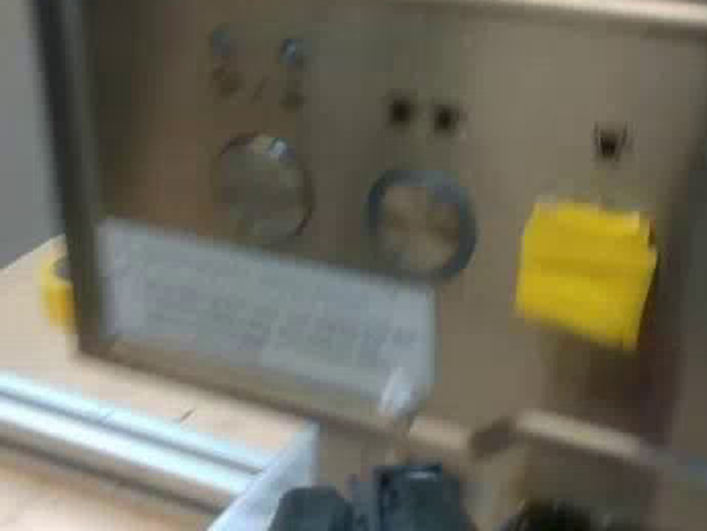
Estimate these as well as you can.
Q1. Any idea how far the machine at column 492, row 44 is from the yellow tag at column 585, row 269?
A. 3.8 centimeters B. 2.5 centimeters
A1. A

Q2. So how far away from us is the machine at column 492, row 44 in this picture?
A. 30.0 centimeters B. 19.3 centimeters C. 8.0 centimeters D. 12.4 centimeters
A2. B

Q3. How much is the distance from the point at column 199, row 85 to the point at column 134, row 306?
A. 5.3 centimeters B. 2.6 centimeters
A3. A

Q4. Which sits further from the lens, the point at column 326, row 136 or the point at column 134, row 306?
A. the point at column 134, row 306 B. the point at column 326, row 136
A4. A

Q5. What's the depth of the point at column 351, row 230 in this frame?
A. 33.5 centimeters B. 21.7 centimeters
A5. B

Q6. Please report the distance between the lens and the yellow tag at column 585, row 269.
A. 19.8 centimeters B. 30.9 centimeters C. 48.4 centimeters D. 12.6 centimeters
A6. A

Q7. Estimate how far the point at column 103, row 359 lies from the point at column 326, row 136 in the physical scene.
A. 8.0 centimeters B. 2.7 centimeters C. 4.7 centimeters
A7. A

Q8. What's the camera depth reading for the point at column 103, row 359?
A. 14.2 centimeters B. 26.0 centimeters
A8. B

